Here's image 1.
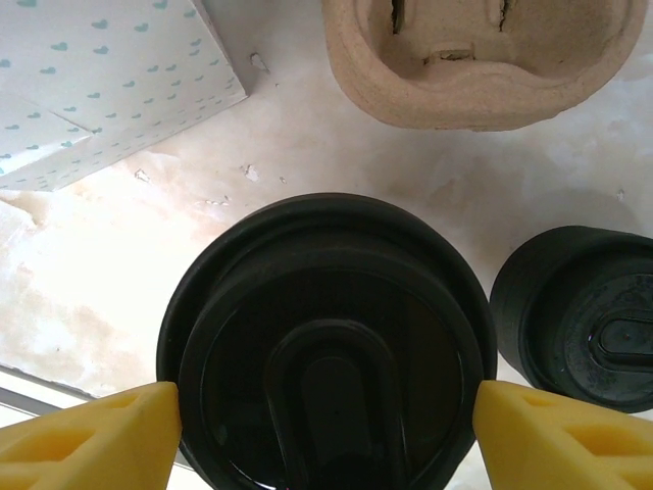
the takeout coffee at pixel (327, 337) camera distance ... 9 centimeters.
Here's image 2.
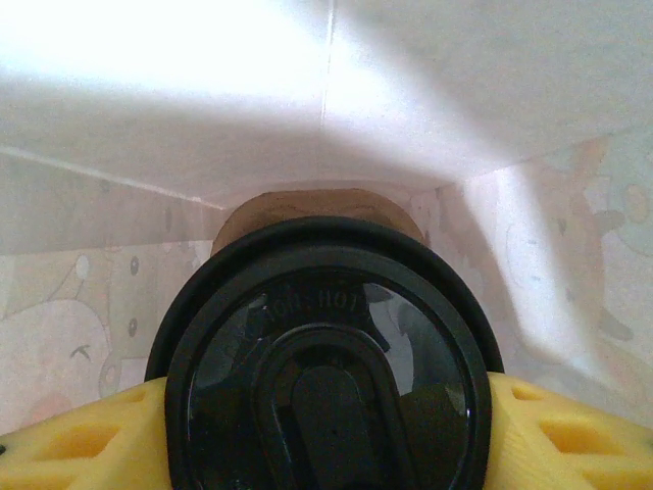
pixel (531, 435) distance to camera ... 7 centimeters.
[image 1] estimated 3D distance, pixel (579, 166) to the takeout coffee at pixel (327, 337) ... 19 centimeters.
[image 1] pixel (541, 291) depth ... 18 centimeters.
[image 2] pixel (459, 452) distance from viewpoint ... 8 centimeters.
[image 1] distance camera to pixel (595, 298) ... 17 centimeters.
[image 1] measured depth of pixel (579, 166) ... 21 centimeters.
